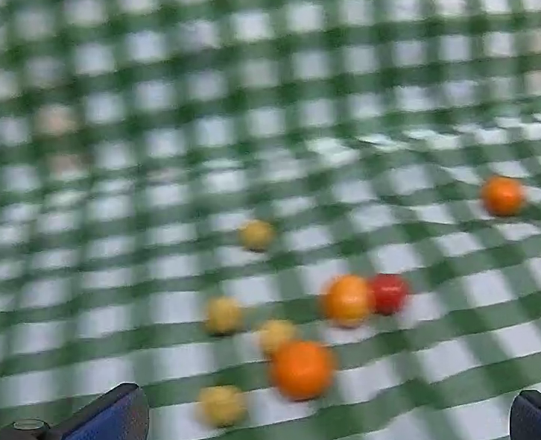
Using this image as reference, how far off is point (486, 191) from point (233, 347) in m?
0.274

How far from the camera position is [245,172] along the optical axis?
0.581 m

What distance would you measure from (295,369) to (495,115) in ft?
1.553

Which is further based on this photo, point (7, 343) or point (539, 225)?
point (539, 225)

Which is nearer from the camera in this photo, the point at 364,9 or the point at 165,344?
the point at 165,344

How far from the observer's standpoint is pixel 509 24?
2.050 feet

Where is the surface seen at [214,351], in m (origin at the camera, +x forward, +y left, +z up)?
(0.387, 0.041, -0.092)

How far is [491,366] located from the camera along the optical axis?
33.6 centimetres

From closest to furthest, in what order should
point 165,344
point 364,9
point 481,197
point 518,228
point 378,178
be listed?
1. point 165,344
2. point 518,228
3. point 481,197
4. point 378,178
5. point 364,9

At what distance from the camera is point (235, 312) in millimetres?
401

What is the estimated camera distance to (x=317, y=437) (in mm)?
312

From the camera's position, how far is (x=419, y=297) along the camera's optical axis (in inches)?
15.92

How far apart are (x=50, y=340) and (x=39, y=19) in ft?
1.204

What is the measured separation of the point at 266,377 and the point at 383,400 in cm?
8.0

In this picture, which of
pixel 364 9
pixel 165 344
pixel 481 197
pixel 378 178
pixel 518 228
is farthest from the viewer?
pixel 364 9

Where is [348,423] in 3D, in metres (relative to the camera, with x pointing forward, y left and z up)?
(0.318, -0.045, -0.122)

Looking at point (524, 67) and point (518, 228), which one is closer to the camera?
point (518, 228)

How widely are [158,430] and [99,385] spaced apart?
0.065m

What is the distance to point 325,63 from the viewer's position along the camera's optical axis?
0.629 metres

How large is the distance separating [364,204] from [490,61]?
0.285 m

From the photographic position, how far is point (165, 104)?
0.625m

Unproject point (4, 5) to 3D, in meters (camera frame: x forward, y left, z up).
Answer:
(0.558, 0.311, 0.248)

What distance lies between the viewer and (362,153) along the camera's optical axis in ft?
1.893
